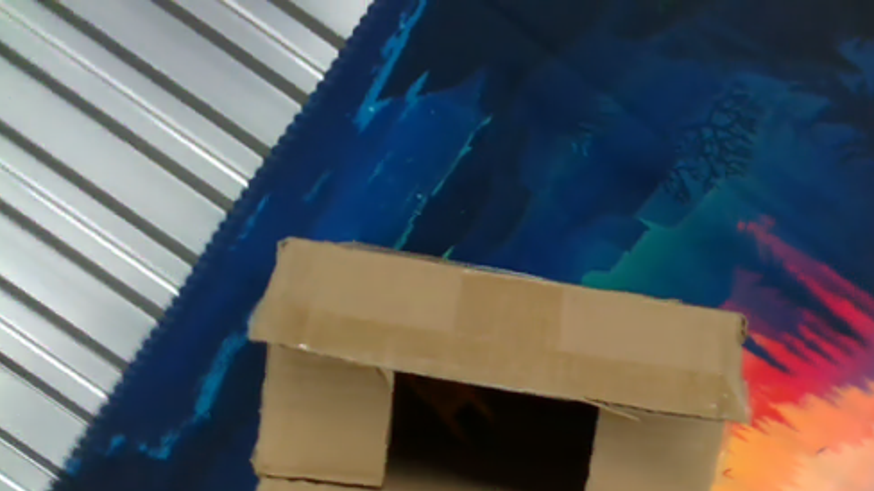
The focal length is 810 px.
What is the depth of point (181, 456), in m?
0.502
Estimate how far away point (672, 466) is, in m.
0.366
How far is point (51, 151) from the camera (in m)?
0.488
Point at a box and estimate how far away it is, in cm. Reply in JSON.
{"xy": [407, 400], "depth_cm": 47.7}
